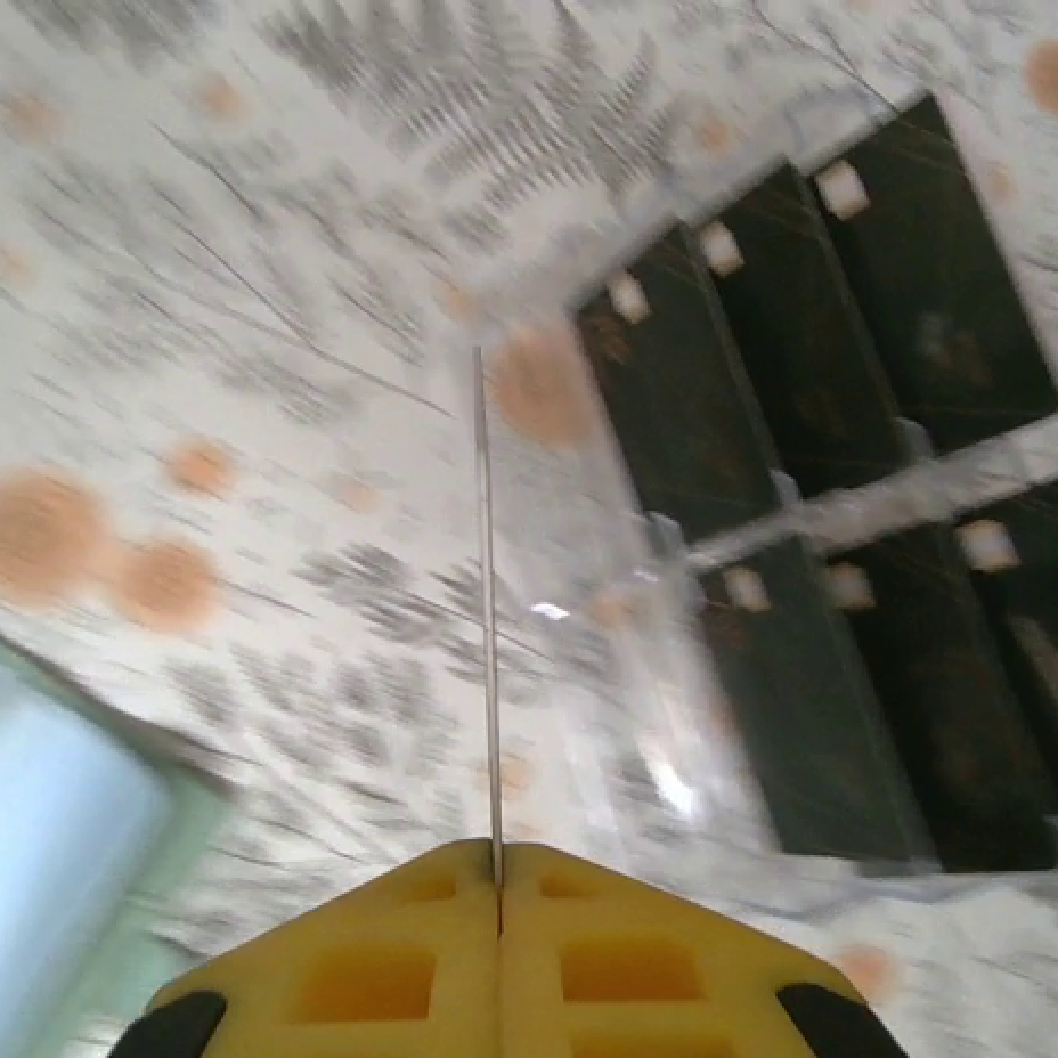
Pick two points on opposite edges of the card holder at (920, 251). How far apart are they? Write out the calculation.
Real span ≈ 8.2 cm
Edge pixels: (869, 135), (995, 434)
Apparent span = √((995 - 869)² + (434 - 135)²) = 324 px
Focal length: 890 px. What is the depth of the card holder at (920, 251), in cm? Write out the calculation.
Depth = focal length × real span / apparent span = 890 × 8.2 / 324 = 22.5 cm
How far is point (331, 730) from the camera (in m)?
0.27
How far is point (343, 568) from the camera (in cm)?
28.0
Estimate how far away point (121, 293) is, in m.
0.29
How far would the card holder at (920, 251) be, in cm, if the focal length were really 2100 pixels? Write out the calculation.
Depth = focal length × real span / apparent span = 2100 × 8.2 / 324 = 53.1 cm
